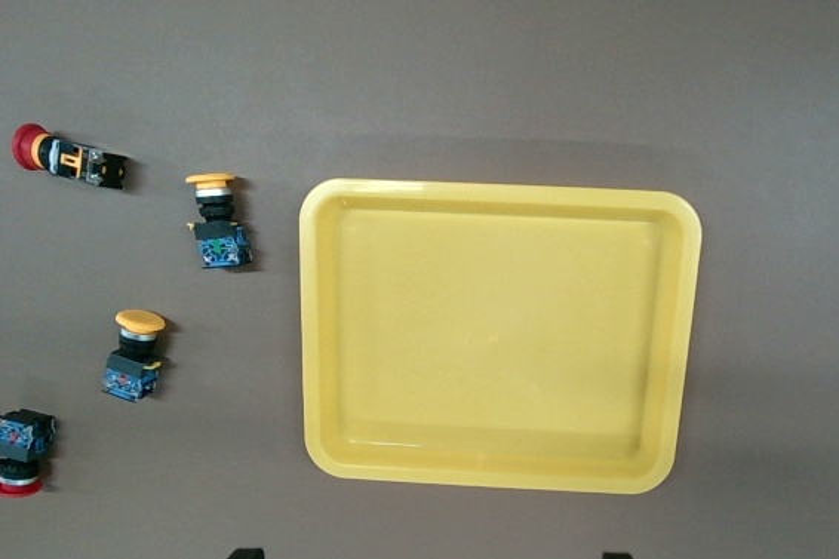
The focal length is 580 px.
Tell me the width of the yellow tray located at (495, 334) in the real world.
Roughly 33.6 cm.
